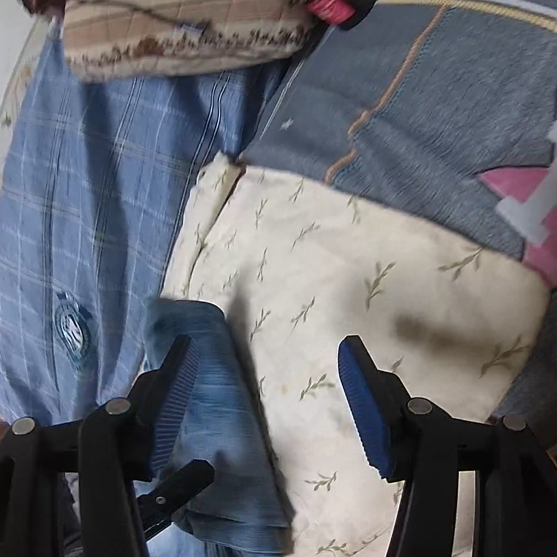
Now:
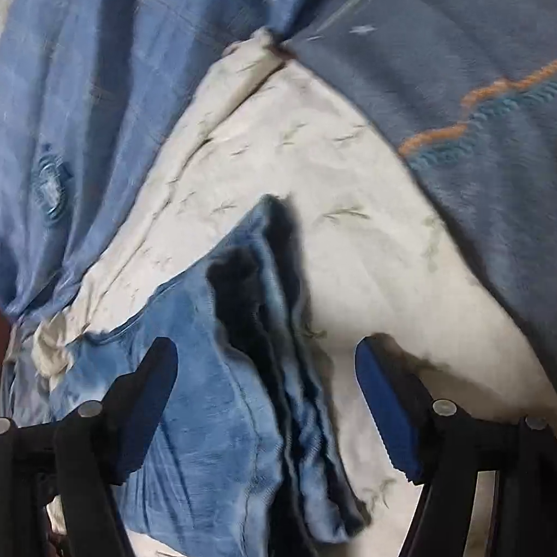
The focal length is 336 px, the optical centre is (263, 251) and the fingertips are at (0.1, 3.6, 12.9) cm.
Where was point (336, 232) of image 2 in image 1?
[304, 244]
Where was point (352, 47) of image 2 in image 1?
[282, 138]
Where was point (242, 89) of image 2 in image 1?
[219, 198]
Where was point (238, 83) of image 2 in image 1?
[215, 194]
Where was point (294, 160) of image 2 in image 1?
[268, 224]
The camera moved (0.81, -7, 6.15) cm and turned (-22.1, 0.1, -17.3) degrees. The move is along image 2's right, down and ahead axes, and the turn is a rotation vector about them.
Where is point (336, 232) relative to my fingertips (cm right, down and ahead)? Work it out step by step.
In image 1: (304, 244)
Lens distortion: small
With the camera's turn undone = (304, 244) rotated by (22.1, -0.1, 17.3) degrees = (328, 123)
Parallax in y = 123 - 232 = -109 px
Pixels from centre = 123 - 251 = -128 px
Depth = (focal length * move down - pixels from centre * move ahead) / parallax = (336 * (-7) - (-128) * 6.15) / (-109) = (-2352 - (-787.2)) / (-109) = -1564.8 / (-109) = 14.4 cm
Right of the camera = (x - centre x) * depth / focal length = (336 - 263) * 14.4 / 336 = 3.1 cm
Down from the camera = (y - centre y) * depth / focal length = (232 - 251) * 14.4 / 336 = -0.8 cm
From the fingertips = (right, down, depth) - fingertips = (3.1, -0.8, 14.4) - (0.1, 3.6, 12.9) = (3.0, -4.4, 1.5) cm
Between the fingers? no
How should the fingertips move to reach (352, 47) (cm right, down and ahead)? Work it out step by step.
In image 1: (282, 138)
Lens distortion: too large to triangulate
Estimated depth: about 18.1 cm
Right of the camera: about 5.7 cm
Down from the camera: about -13.1 cm
From the fingertips = (right, down, depth) - fingertips = (5.7, -13.1, 18.1) - (0.1, 3.6, 12.9) = (5.6, -16.7, 5.2) cm
Between the fingers? no
